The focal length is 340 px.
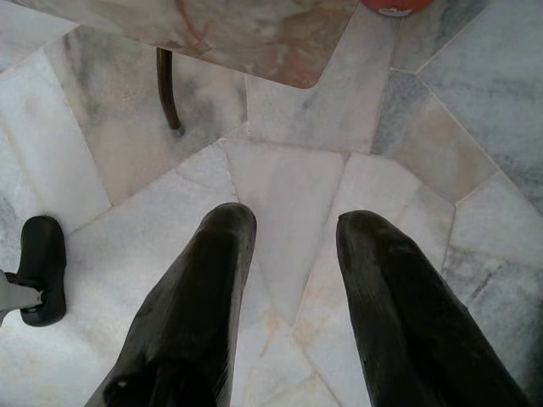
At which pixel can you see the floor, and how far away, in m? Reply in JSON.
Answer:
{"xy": [288, 178], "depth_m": 0.650}

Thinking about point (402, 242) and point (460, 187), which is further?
point (460, 187)

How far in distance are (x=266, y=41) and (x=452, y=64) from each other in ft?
1.768

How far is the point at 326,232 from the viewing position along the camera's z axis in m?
0.655

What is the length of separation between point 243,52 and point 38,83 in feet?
1.638

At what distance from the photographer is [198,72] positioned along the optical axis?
0.640m

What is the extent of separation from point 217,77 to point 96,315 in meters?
0.496

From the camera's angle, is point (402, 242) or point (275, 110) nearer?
point (402, 242)

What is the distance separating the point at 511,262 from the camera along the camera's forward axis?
2.220ft

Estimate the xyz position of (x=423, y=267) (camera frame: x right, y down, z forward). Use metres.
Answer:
(0.031, 0.013, 0.068)

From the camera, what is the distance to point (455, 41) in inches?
26.47

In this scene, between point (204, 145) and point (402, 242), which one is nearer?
point (402, 242)

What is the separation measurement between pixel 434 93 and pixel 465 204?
0.228m

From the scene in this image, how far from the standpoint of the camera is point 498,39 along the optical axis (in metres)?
0.677

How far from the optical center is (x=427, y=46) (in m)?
0.669

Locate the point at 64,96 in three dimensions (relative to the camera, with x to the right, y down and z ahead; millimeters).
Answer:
(-377, -192, 625)

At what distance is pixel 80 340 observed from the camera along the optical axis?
629mm

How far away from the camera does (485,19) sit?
67.6 centimetres
